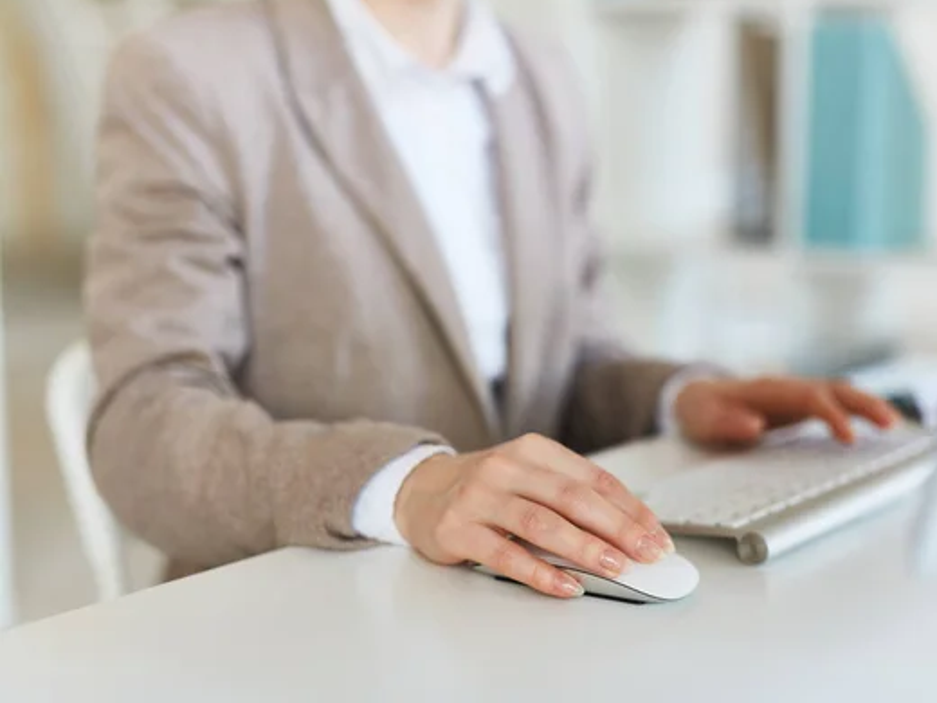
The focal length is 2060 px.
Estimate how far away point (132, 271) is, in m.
1.524
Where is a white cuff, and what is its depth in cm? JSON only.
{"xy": [386, 496], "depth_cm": 129.5}
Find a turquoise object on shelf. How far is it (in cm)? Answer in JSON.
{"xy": [864, 141], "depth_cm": 249.7}
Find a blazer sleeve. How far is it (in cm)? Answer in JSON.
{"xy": [197, 346], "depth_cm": 150.2}
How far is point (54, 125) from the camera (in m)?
2.551
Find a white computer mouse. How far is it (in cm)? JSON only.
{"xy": [631, 581], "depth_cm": 119.5}
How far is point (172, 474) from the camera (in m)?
1.419
